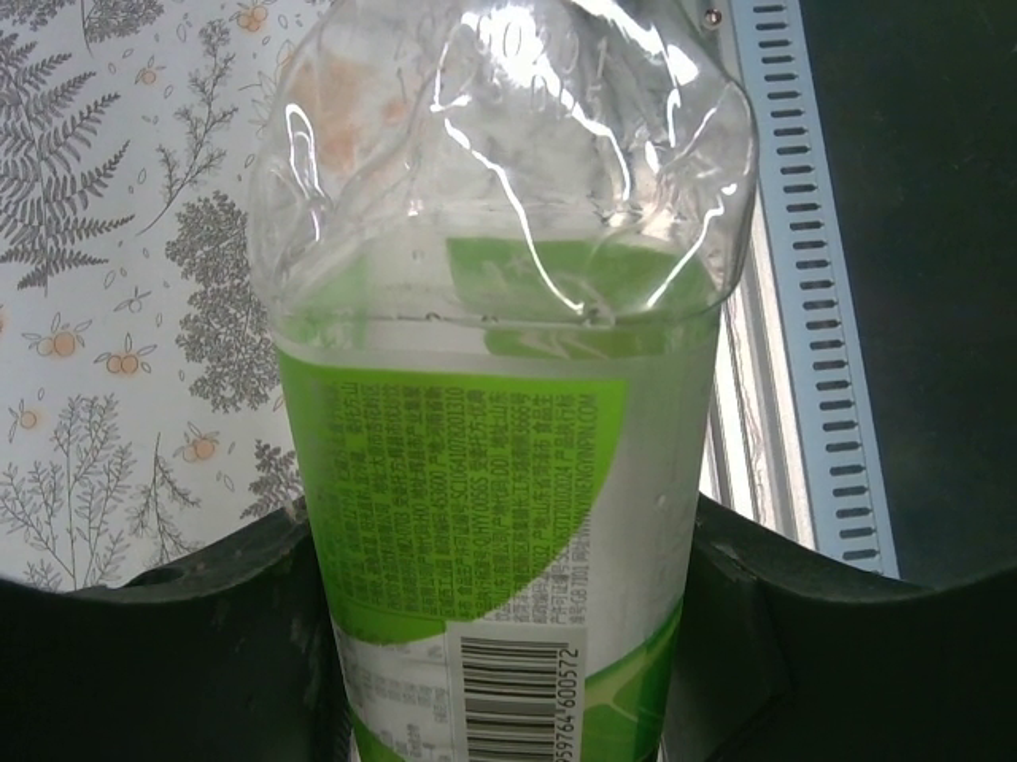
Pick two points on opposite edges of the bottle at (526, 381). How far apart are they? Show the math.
Real size ≈ 4.6 cm
Edge pixels: (283, 381), (711, 381)
Size in the image = 711 - 283 = 428 px
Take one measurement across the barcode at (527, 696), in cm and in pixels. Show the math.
Real size ≈ 1.5 cm
Edge pixels: (461, 696), (580, 696)
Size in the image = 580 - 461 = 119 px
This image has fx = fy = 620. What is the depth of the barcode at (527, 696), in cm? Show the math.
Distance = focal length · real size / size in the image = 620 · 1.5 / 119 = 7.8 cm
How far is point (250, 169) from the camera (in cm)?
34.0
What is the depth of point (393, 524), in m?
0.067
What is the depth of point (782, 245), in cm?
33.9
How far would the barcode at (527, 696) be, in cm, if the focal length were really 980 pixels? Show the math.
Distance = focal length · real size / size in the image = 980 · 1.5 / 119 = 12.4 cm
